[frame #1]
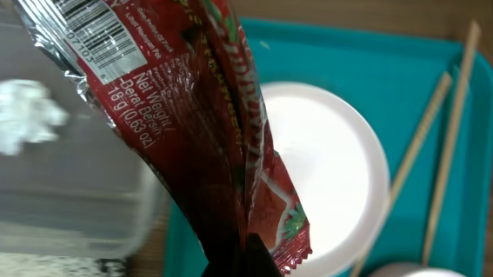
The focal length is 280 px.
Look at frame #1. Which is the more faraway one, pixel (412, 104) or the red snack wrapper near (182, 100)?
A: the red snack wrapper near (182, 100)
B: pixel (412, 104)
B

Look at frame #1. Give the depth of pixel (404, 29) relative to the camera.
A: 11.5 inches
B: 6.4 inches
A

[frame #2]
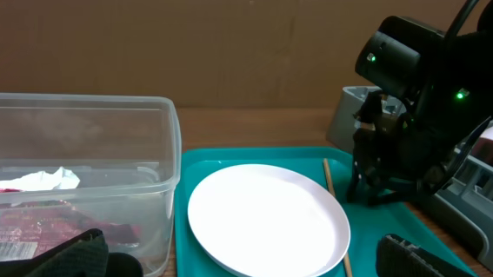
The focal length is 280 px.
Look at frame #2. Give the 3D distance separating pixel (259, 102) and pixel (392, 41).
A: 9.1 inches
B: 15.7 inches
B

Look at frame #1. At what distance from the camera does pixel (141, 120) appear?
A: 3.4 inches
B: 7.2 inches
A

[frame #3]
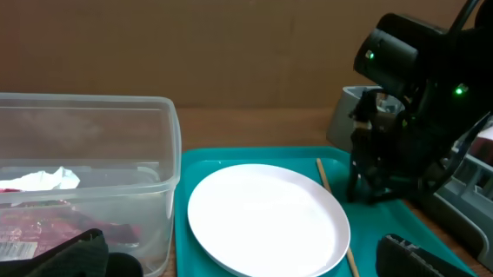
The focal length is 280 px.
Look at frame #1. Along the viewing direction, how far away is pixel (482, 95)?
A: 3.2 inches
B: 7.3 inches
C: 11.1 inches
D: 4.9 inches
C

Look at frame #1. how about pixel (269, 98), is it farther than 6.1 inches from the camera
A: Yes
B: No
A

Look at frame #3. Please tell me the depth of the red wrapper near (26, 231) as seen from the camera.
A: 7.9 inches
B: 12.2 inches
A

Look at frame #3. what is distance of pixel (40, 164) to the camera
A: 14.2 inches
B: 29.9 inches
A

